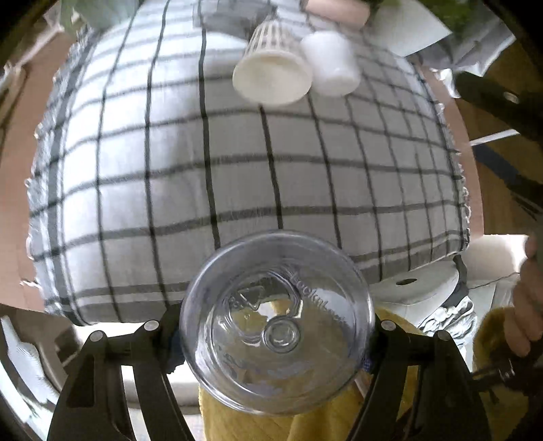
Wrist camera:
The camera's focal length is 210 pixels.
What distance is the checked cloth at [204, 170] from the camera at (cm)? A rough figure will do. 18
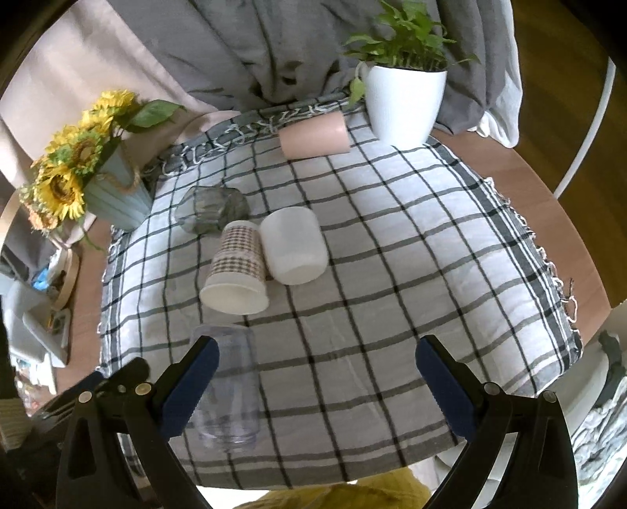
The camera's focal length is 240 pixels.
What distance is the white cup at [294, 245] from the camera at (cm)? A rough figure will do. 23
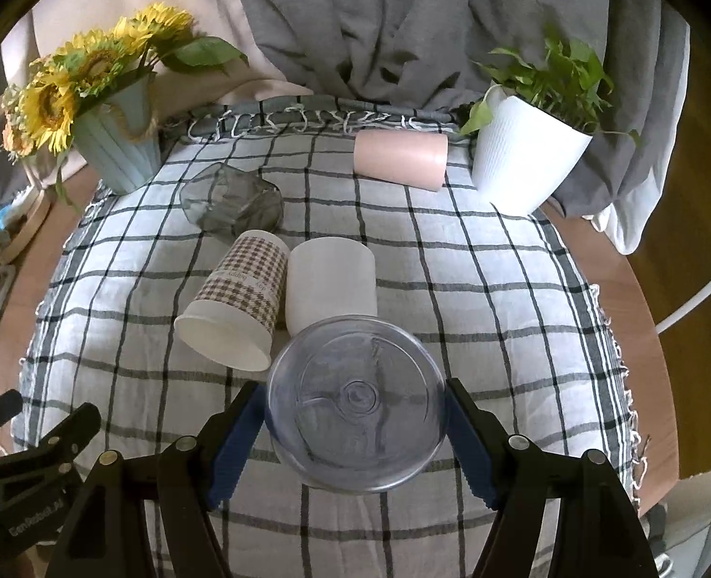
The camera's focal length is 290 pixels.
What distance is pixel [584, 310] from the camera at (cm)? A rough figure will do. 27
